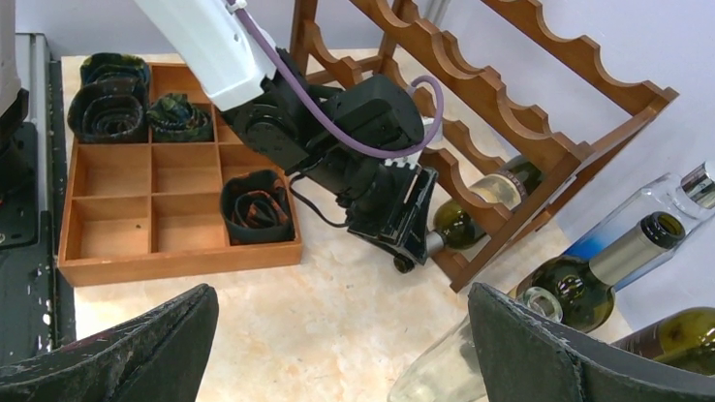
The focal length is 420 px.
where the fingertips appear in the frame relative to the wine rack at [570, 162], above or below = below
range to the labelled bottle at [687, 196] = 0.335 metres
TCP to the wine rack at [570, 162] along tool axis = 0.219 metres
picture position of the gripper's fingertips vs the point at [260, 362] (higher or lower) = higher
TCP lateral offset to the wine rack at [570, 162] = right: 0.203 metres
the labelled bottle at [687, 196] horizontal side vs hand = right
